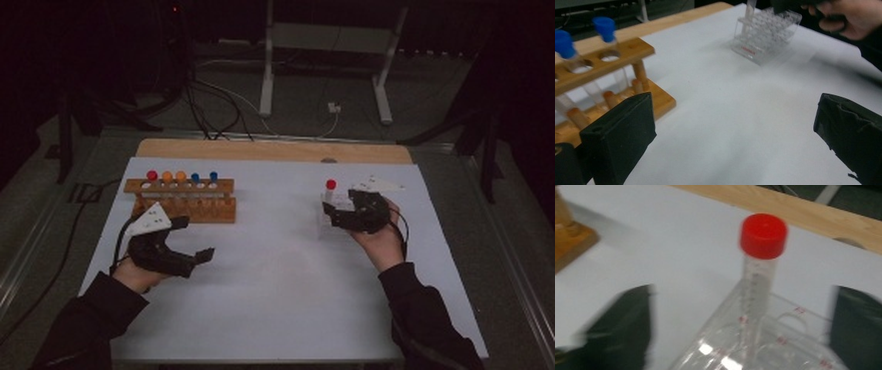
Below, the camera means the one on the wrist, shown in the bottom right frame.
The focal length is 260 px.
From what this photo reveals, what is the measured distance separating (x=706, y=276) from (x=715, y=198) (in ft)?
0.591

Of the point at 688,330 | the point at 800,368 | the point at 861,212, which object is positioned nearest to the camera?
the point at 800,368

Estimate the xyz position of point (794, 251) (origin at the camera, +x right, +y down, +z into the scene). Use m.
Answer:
(0.084, -0.028, 0.289)

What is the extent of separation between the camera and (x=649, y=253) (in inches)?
11.46

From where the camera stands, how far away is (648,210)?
346 mm

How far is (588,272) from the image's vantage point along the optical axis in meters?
0.272

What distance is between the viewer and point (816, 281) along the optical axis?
0.850 feet

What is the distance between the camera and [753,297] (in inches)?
5.59

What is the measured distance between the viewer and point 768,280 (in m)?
0.130

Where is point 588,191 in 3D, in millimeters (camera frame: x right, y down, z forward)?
(-191, -127, 382)

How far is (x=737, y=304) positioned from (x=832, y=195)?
1.518 metres

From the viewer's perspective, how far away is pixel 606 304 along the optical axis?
0.243 m

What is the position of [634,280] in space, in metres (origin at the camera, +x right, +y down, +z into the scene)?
(-0.087, 0.003, 0.264)

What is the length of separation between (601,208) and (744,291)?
28.9 centimetres

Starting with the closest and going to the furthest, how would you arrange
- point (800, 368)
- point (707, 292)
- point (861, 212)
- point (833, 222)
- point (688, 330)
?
point (800, 368)
point (688, 330)
point (707, 292)
point (833, 222)
point (861, 212)

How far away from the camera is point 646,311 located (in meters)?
0.077

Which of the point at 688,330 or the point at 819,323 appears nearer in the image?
the point at 819,323

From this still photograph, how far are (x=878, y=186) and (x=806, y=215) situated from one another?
1.523 metres

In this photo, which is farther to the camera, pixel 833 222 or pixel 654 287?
pixel 833 222

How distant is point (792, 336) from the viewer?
142 millimetres

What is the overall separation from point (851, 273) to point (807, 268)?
0.044m

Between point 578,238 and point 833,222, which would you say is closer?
point 578,238

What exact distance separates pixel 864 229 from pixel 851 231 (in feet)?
0.062
